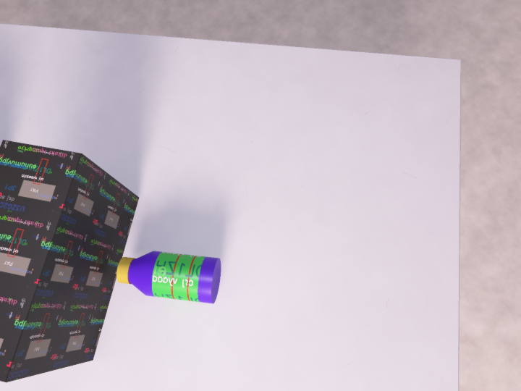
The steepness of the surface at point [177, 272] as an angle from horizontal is 6°.
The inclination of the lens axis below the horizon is 74°.
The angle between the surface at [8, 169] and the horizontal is 0°.
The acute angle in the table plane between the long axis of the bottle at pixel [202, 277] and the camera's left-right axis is 7°.
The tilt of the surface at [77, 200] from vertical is 0°.
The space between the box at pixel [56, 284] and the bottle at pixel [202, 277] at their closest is 1.3cm.
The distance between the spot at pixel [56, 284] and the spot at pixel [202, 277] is 14.2cm.
